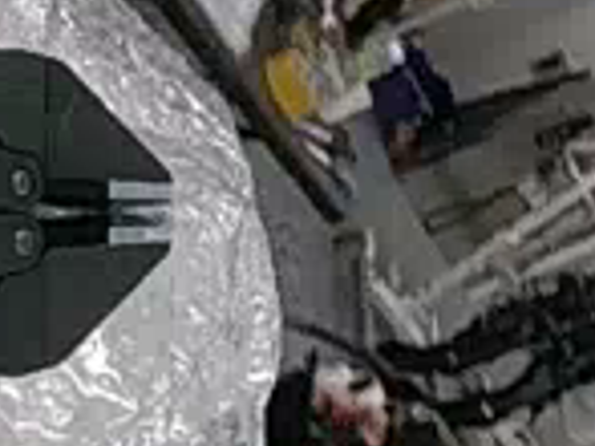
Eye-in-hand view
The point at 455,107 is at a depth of 5.26 m.
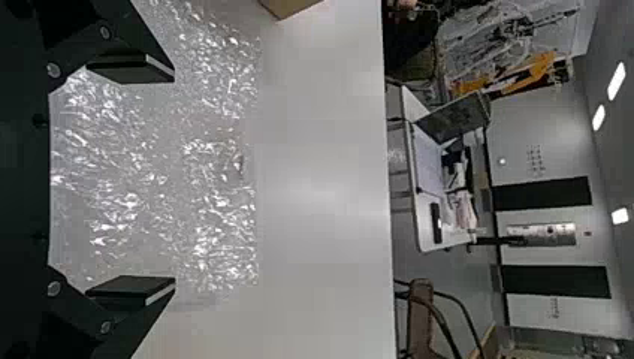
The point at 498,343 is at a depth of 7.67 m.
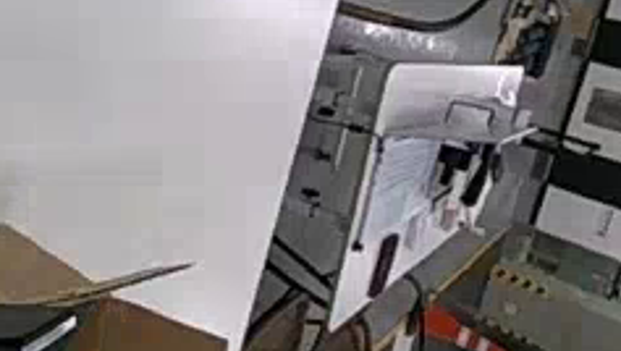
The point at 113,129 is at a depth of 0.41 m.
